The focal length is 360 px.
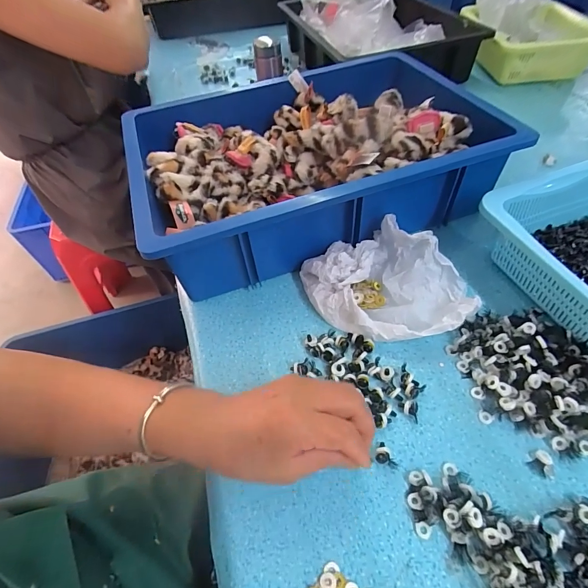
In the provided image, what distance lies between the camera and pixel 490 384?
1.073 feet

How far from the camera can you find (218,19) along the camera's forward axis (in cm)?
101.2

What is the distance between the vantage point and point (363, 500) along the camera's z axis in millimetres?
291

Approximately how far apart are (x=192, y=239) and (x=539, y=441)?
13.94 inches

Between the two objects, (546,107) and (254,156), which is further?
(546,107)

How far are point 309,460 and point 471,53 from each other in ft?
2.81

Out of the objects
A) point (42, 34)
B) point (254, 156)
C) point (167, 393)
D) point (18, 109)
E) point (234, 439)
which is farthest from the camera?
point (18, 109)

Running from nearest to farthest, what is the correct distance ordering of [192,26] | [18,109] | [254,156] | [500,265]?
[500,265] < [254,156] < [18,109] < [192,26]

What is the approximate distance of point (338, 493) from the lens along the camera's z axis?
29.5 cm

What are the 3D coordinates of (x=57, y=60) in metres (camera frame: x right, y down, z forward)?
(-0.391, -0.386, 0.593)

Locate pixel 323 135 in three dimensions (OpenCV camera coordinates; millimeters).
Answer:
(39, -207, 467)

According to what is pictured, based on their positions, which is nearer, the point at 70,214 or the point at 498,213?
the point at 498,213

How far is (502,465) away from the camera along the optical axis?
30.0cm

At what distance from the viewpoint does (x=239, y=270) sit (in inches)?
16.55

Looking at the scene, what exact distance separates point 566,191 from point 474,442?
318 millimetres

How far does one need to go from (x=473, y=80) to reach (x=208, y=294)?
0.77 meters

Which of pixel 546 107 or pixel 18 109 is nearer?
pixel 18 109

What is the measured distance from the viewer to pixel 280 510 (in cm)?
29.0

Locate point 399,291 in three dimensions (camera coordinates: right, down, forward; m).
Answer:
(0.116, -0.002, 0.394)

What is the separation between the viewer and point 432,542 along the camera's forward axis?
0.884ft

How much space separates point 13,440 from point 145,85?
2.832ft

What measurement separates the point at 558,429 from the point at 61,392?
0.42 metres

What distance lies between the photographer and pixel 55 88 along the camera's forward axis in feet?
2.12
